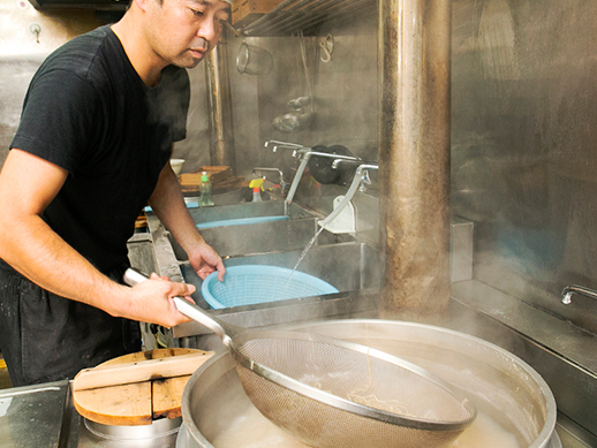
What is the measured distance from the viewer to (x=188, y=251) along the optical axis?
1827 mm

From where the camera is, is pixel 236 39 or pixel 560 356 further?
pixel 236 39

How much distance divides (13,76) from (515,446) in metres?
4.91

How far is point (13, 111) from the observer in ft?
14.7

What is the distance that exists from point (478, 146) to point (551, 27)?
0.45 m

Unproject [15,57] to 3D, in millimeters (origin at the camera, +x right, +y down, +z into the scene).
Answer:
(-2493, -1473, 4461)

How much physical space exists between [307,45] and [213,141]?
6.70 ft

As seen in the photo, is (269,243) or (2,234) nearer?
(2,234)

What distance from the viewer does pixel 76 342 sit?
1681 mm

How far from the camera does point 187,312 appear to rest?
1.05 metres

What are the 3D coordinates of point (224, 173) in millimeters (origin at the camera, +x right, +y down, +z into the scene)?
(-626, -428, 4264)

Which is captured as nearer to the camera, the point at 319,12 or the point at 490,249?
the point at 490,249

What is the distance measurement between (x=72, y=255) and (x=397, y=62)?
88 cm

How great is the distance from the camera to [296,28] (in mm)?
3195

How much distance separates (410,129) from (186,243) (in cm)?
99

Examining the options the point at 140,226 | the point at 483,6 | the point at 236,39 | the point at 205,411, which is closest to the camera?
the point at 205,411

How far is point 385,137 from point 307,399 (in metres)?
0.70

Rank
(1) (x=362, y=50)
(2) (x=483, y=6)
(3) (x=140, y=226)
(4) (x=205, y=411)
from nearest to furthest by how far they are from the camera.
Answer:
(4) (x=205, y=411) < (2) (x=483, y=6) < (1) (x=362, y=50) < (3) (x=140, y=226)

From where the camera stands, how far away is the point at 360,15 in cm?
257

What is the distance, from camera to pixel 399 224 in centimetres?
122

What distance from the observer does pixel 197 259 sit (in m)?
1.81

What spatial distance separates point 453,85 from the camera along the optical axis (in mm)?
1813

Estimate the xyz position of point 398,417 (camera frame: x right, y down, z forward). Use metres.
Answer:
(0.13, 0.26, 0.68)
